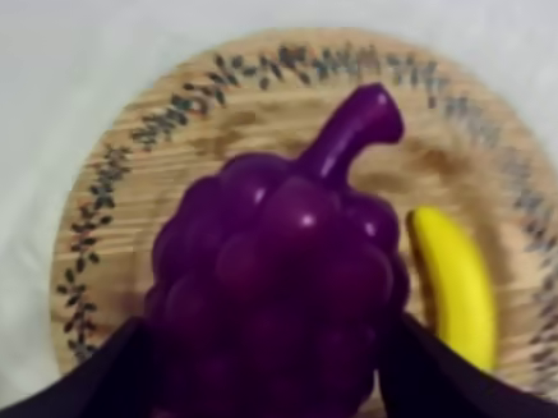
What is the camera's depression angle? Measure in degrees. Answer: 81 degrees
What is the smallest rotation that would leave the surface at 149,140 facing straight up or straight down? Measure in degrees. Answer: 8 degrees
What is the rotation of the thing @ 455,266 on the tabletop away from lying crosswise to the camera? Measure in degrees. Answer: 77 degrees
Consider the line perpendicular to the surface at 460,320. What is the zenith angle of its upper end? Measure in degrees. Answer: 22 degrees
